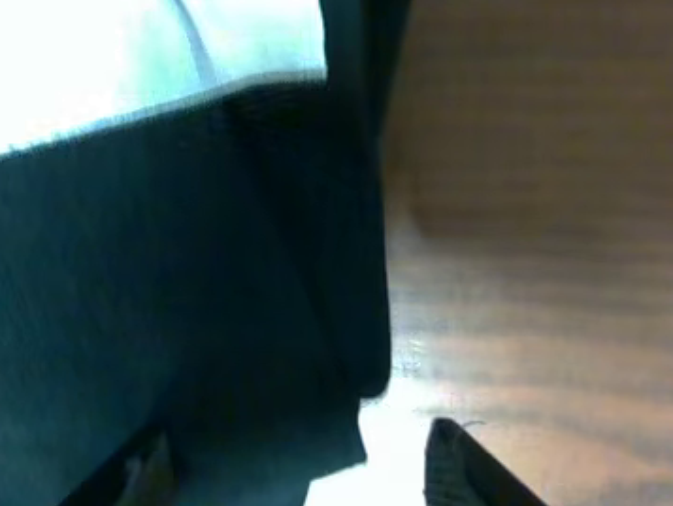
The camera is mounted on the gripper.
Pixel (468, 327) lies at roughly 14 cm from the camera.
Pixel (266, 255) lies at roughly 12 cm from the camera.
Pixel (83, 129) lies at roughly 11 cm from the camera.
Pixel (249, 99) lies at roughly 11 cm from the camera.
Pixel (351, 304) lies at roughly 12 cm from the camera.
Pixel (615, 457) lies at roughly 14 cm from the camera.
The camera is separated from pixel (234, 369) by 12 cm.
